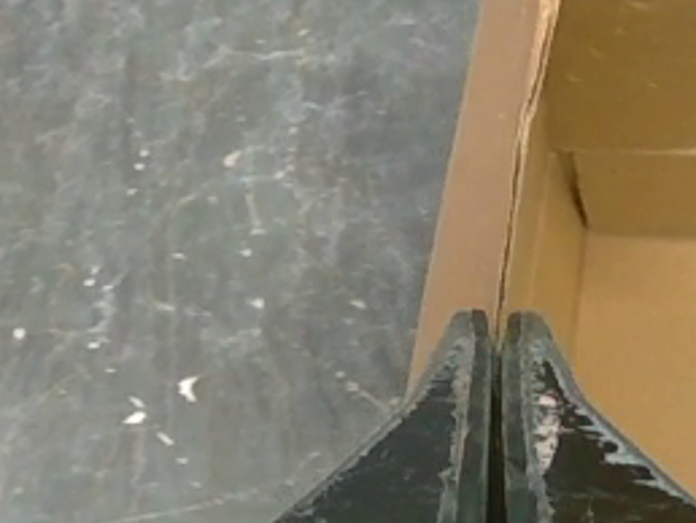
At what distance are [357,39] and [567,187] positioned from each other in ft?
0.52

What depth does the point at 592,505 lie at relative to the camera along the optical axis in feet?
0.27

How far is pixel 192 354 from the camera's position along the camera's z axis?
1.548 ft

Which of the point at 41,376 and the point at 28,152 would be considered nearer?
the point at 41,376

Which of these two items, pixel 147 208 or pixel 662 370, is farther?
pixel 147 208

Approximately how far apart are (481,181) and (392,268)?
0.983ft

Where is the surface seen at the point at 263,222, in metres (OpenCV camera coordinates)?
(-0.037, -0.018, 0.489)

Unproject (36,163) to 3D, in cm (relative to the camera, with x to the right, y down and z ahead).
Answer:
(-15.1, -4.9, 54.0)

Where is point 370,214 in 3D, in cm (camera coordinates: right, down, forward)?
(1.1, -2.1, 47.4)

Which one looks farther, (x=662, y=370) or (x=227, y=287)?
(x=227, y=287)

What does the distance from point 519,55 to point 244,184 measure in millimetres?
354

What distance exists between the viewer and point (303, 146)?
500mm

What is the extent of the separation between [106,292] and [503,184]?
37.4 cm

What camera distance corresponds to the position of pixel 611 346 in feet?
1.34

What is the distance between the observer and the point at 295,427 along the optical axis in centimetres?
44.4

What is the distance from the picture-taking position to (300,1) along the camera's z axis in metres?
0.54

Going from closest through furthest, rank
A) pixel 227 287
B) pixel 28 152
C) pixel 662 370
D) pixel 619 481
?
pixel 619 481
pixel 662 370
pixel 227 287
pixel 28 152

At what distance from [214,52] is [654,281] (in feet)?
0.83

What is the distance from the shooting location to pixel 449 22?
1.662 feet

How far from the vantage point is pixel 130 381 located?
0.48 meters

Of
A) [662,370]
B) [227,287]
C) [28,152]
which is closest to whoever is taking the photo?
[662,370]

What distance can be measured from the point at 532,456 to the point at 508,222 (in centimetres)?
5.5

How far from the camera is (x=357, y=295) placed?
461mm
